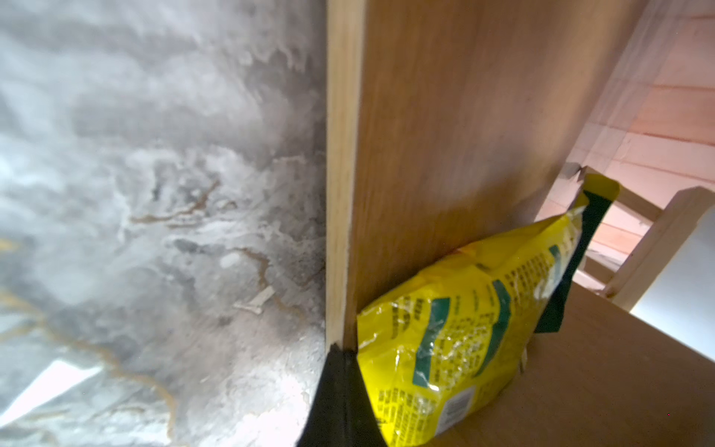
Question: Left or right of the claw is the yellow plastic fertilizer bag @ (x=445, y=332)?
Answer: right

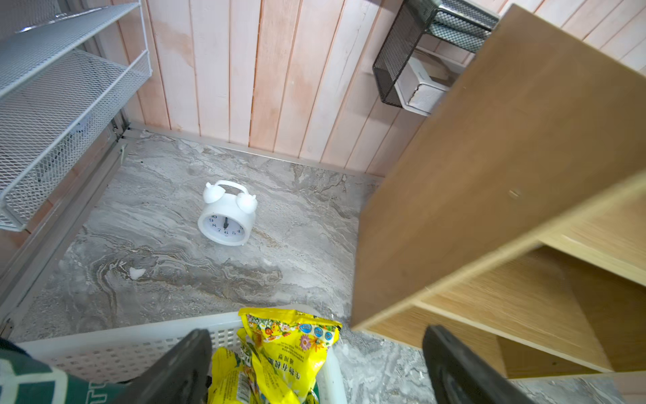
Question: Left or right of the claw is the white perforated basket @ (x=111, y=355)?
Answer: left

